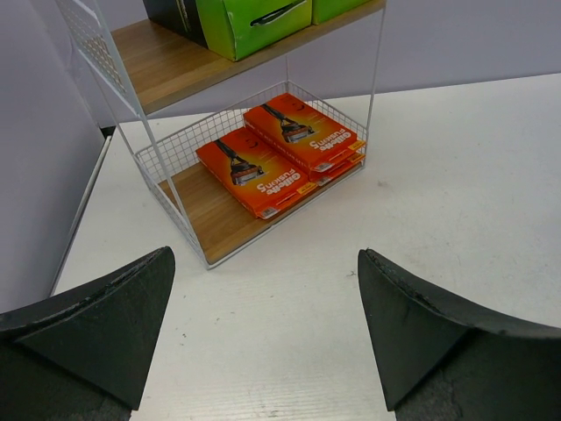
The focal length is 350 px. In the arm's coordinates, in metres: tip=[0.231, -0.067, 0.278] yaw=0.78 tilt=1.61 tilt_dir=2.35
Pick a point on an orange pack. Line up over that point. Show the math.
Orange pack: at (261, 179)
Spot straight below the gripper: (293, 404)
Offset right in the image ~ -0.043 m
Offset up in the image ~ 0.293 m
Image right, in the arm's axes = (cos(yaw), sin(yaw)) = (cos(0.78), sin(0.78)) = (0.711, 0.703)
Image up, in the arm's axes = (-sin(yaw), cos(yaw)) = (-0.703, 0.711)
Move = offset right * image right + offset up * image up = -0.043 * (0.711, 0.703) + 0.293 * (-0.703, 0.711) = (-0.237, 0.178) m
New position = tip + move = (0.231, -0.067) + (-0.237, 0.178) = (-0.006, 0.111) m
Length of the move = sqrt((-0.237)**2 + 0.178**2) = 0.296 m
Lined up before the move (within 0.02 m)? 0.296 >= 0.02, so no
